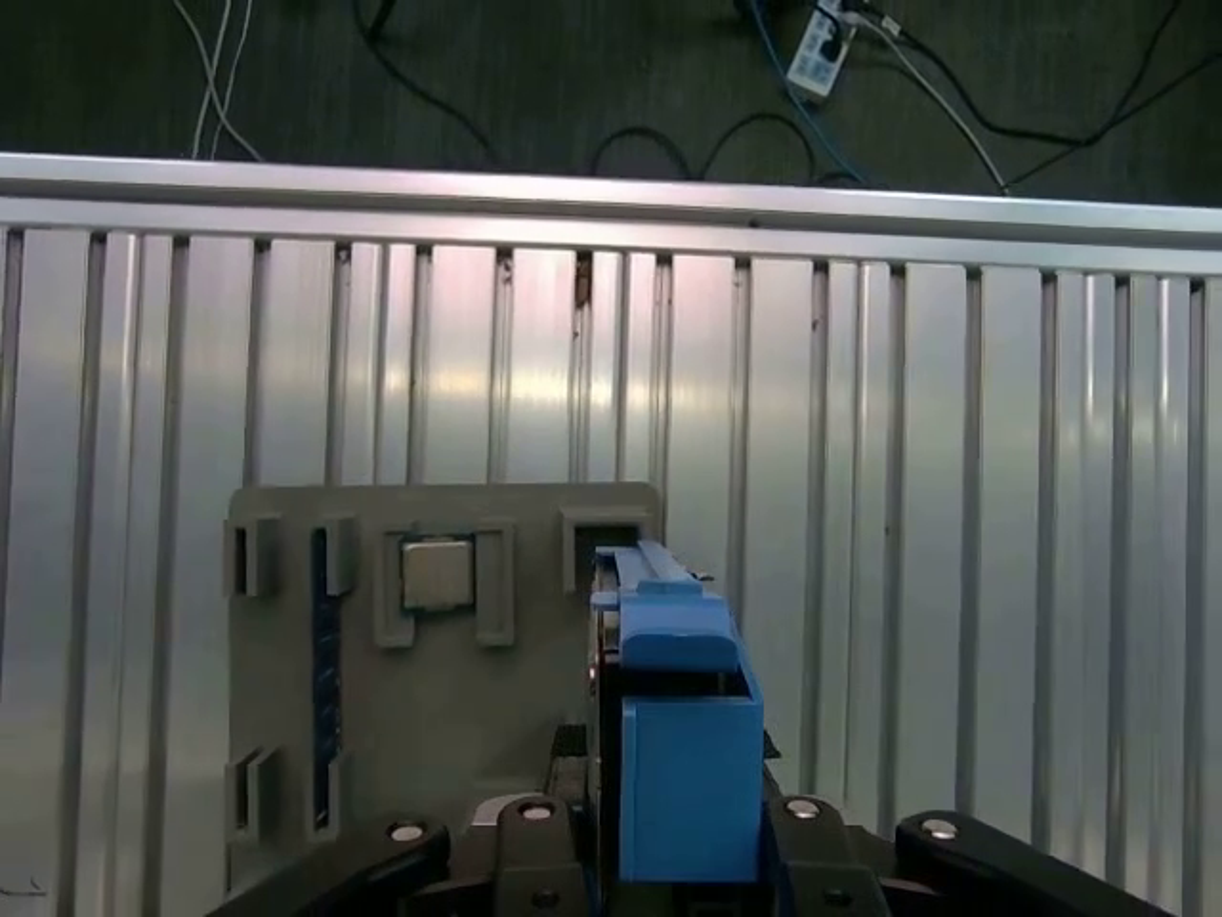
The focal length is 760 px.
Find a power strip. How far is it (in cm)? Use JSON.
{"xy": [821, 56], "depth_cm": 123.8}
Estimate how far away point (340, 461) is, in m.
0.374
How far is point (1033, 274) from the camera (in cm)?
38.8
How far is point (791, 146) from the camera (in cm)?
125.1
